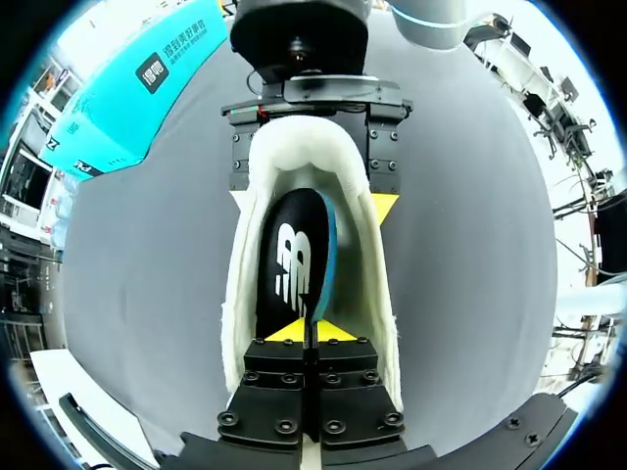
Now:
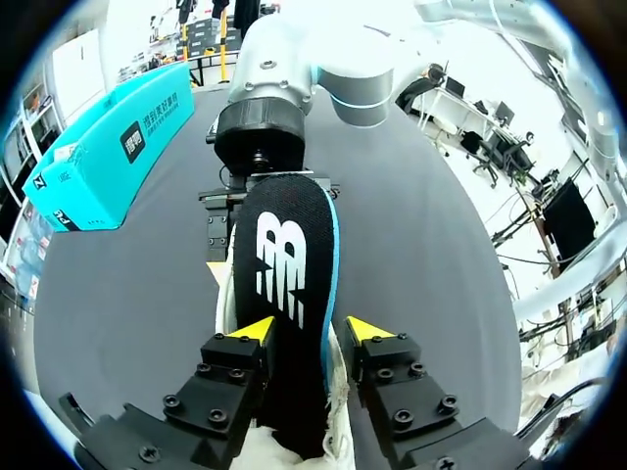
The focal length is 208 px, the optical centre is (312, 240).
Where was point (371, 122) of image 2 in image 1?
[443, 48]
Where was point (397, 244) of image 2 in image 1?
[465, 195]
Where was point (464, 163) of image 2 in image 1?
[527, 123]
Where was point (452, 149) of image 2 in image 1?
[515, 105]
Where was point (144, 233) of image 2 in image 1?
[167, 165]
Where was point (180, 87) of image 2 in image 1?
[208, 15]
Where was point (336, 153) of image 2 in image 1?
[399, 76]
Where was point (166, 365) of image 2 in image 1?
[183, 313]
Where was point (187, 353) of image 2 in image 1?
[206, 301]
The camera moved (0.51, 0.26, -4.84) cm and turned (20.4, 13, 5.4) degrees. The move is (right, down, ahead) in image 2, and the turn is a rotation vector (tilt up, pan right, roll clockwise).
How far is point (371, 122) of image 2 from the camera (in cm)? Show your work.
Same point in image 1: (443, 48)
Lens distortion: too large to triangulate
Estimated depth ≈ 28.3 cm
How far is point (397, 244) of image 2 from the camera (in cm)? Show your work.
Same point in image 1: (465, 195)
Lens distortion: too large to triangulate
Estimated depth ≈ 27.0 cm
